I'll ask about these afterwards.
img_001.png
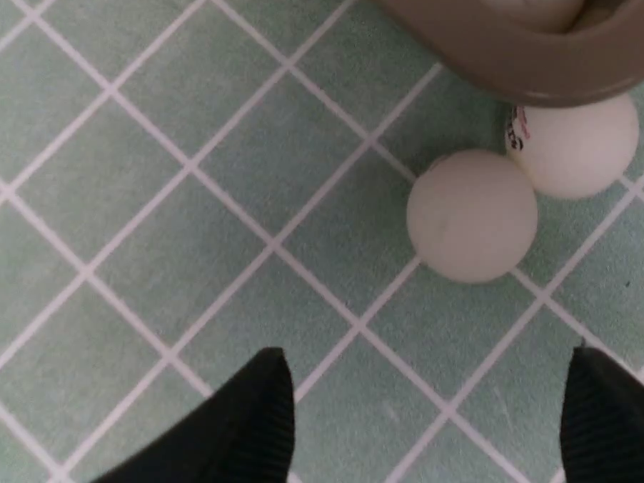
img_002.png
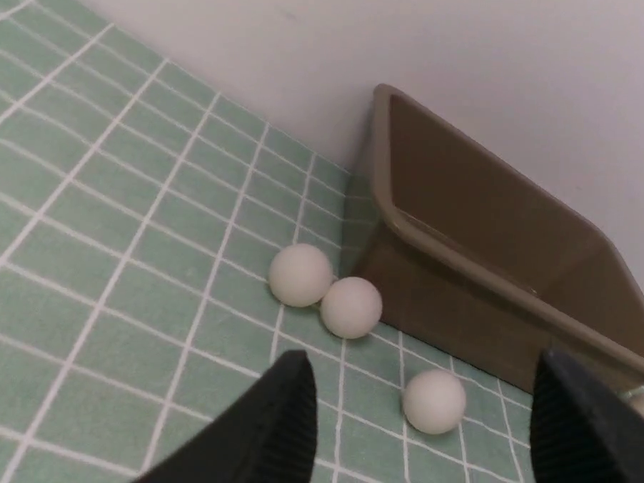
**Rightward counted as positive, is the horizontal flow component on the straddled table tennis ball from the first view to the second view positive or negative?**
negative

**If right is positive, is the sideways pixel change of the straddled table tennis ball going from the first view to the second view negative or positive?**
negative

